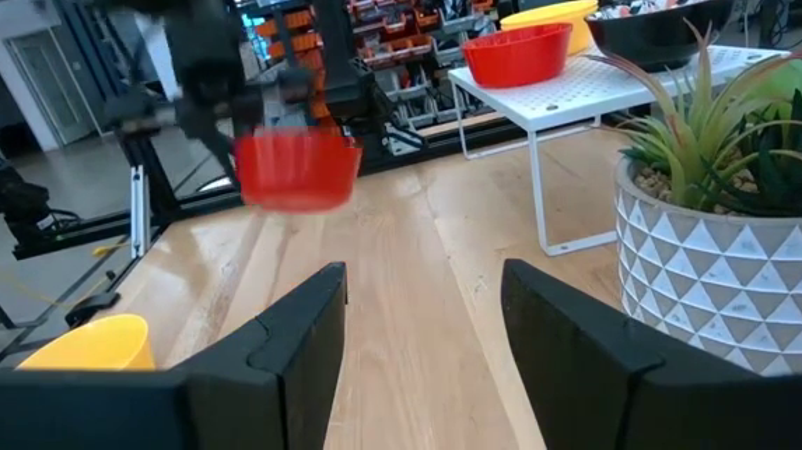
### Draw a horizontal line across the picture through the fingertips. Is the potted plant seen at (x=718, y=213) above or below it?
above

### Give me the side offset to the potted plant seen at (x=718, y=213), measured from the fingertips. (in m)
right 0.160 metres

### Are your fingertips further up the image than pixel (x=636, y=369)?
yes

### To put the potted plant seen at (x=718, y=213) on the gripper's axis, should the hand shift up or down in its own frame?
down

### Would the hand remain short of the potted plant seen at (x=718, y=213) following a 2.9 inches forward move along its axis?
yes

